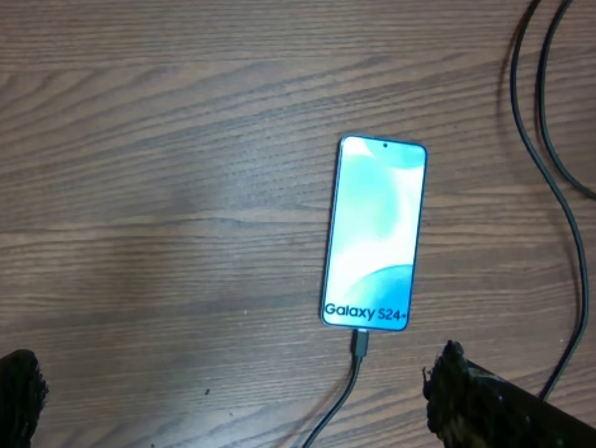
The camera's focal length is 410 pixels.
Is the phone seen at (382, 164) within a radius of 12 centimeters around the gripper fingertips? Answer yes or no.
no

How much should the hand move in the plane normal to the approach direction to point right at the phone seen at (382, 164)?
right 11.5 centimeters / down 3.0 centimeters

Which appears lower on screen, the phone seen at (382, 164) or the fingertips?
the fingertips

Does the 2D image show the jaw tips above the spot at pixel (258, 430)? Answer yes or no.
yes

